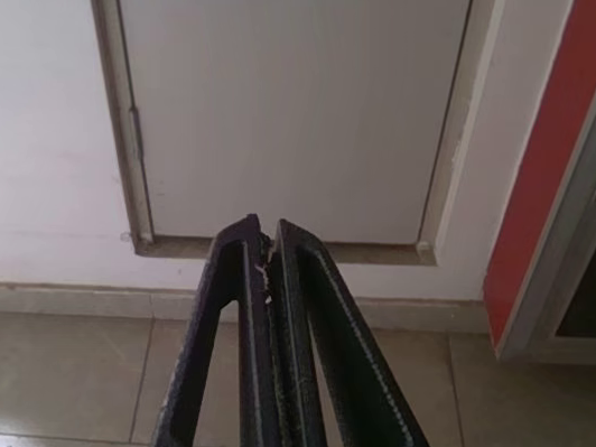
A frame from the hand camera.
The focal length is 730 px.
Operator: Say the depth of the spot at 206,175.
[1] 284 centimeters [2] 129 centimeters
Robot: 2
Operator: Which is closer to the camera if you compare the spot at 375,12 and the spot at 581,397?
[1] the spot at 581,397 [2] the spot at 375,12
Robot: 2
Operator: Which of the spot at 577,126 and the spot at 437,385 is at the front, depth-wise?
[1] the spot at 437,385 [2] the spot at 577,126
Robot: 2
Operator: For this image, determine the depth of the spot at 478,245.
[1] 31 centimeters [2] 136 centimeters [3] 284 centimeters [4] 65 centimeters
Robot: 2
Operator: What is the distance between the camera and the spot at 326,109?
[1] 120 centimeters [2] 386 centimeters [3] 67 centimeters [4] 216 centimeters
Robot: 1
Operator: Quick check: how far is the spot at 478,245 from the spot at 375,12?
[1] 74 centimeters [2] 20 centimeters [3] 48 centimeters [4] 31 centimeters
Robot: 3
